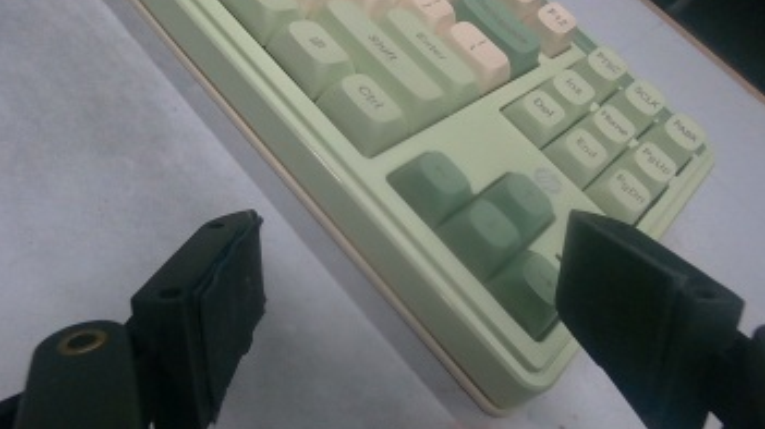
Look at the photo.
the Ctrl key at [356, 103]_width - 2 centimeters
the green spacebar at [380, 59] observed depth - 14 centimeters
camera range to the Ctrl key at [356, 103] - 13 centimeters
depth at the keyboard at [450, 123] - 15 centimeters
